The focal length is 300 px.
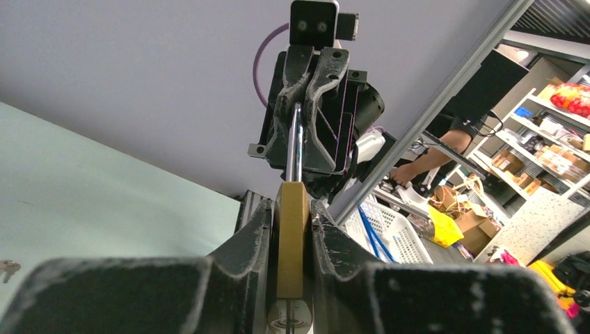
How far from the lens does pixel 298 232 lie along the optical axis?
4.15 inches

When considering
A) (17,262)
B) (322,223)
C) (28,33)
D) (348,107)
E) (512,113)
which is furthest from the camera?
(512,113)

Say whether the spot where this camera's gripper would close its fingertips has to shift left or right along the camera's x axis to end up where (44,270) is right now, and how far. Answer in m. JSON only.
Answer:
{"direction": "left", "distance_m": 0.027}

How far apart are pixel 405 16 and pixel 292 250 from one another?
712 millimetres

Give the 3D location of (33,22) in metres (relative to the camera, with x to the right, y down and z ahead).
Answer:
(-0.579, -0.318, 0.653)

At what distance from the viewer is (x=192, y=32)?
671mm

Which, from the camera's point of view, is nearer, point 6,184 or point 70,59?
point 6,184

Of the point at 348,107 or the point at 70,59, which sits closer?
the point at 348,107

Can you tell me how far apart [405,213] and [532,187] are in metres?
3.154

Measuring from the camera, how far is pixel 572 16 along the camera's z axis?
3.661 metres

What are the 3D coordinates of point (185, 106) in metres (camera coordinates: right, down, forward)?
(-0.284, -0.154, 0.760)

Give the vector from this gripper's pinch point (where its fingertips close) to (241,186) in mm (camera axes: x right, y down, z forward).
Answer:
(-165, 39, 740)

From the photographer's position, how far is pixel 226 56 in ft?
2.296

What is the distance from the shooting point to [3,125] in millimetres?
638

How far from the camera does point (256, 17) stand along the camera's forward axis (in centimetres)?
66.0

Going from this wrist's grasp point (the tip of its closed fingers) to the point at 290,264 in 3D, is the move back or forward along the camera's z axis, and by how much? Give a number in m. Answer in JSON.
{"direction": "back", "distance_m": 0.050}

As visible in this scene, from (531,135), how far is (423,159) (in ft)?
11.740

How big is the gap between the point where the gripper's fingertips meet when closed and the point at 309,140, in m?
0.062

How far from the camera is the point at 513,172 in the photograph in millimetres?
3962

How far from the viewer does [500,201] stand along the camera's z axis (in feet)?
13.225

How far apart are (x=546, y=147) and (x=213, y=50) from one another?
4.285 meters

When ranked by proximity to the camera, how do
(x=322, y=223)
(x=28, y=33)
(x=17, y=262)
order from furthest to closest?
(x=28, y=33) → (x=17, y=262) → (x=322, y=223)

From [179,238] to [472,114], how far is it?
88.7cm

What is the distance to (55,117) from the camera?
76.2 cm

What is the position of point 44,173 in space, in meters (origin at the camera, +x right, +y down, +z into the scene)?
(-0.513, 0.013, 0.600)

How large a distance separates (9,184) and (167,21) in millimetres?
444
